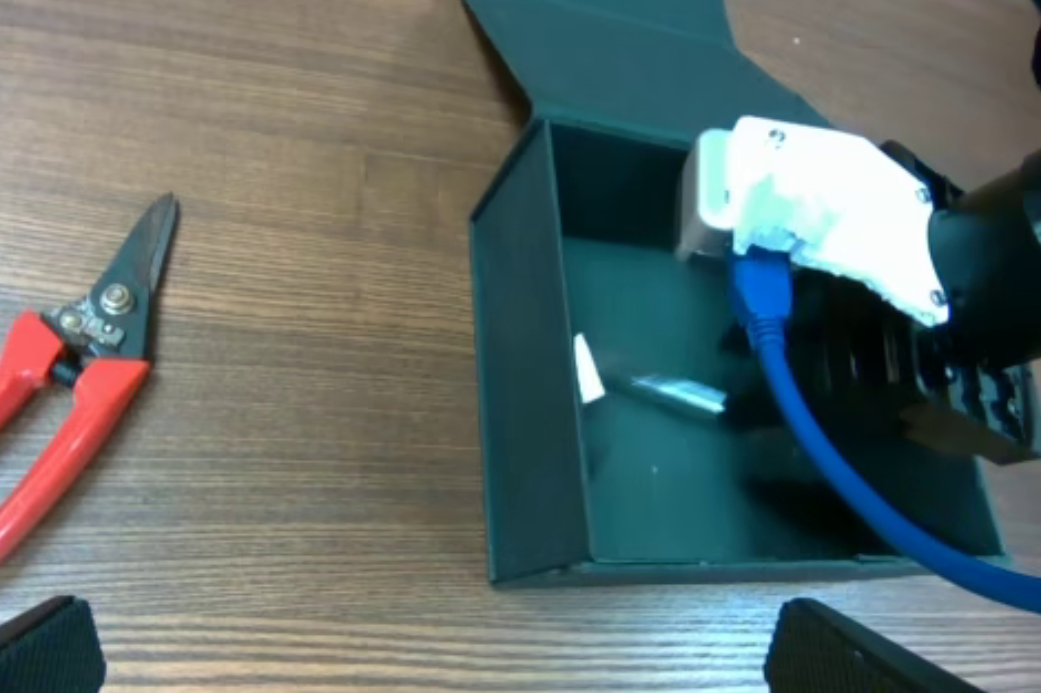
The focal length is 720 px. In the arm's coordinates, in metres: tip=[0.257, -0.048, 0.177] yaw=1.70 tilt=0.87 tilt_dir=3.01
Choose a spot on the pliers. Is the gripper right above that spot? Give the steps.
Pliers: pixel (76, 346)
Where the gripper would land: (281, 646)
Gap right in the image ≈ -0.087 m
Gap up in the image ≈ 0.105 m
Image right, in the arm's axes = (cos(yaw), sin(yaw)) = (cos(1.70), sin(1.70)) = (-0.129, 0.992)
Image up, in the arm's axes = (-sin(yaw), cos(yaw)) = (-0.992, -0.129)
Move = gap right · image right + gap up · image up = -0.087 · (-0.129, 0.992) + 0.105 · (-0.992, -0.129) = (-0.093, -0.100) m
New position = tip + move = (0.257, -0.048) + (-0.093, -0.100) = (0.164, -0.148) m
Length of the move = √((-0.093)² + (-0.100)²) = 0.137 m
Lined up (within 0.02 m)? 0.137 ≥ 0.02, so no
